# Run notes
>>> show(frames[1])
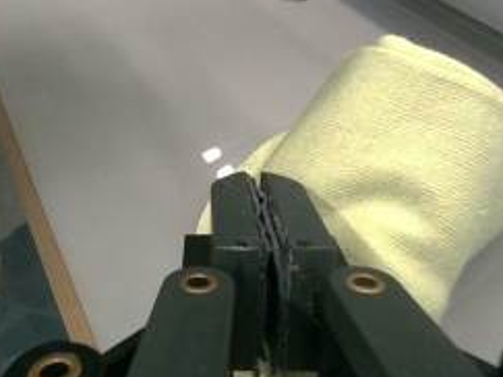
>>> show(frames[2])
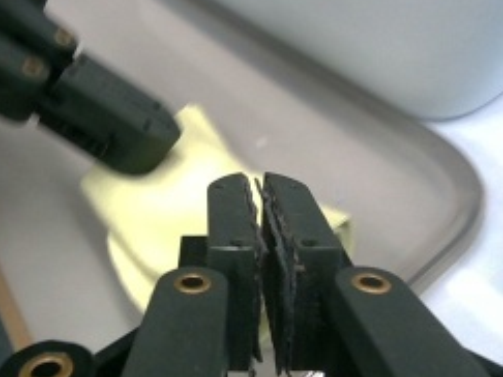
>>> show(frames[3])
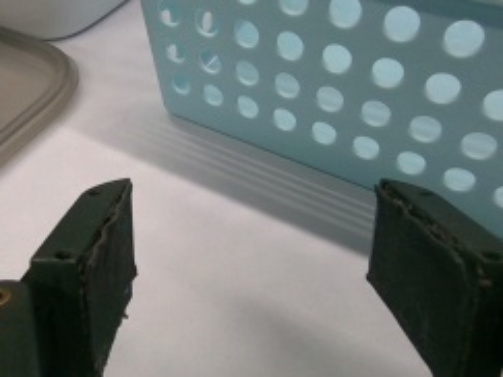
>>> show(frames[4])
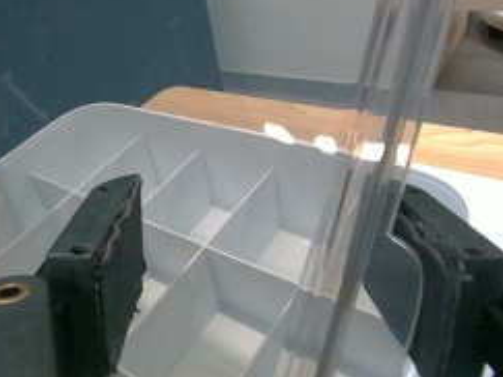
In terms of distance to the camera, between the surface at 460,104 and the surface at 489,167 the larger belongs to the surface at 460,104.
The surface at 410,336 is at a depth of 0.082 m.
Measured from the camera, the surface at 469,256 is 0.074 m away.
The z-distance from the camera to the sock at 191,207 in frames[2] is 0.124 m.
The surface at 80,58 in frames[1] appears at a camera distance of 0.194 m.
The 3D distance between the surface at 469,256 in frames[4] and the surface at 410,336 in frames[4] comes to 0.019 m.
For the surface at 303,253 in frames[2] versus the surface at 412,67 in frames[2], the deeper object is the surface at 412,67 in frames[2].
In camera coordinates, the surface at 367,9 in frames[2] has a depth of 0.176 m.
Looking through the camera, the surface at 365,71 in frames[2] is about 0.199 m away.
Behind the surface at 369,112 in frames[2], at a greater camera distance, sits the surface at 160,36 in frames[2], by 0.051 m.
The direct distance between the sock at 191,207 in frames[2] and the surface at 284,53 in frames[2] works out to 0.134 m.
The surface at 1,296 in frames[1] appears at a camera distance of 0.132 m.
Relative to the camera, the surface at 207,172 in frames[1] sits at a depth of 0.150 m.
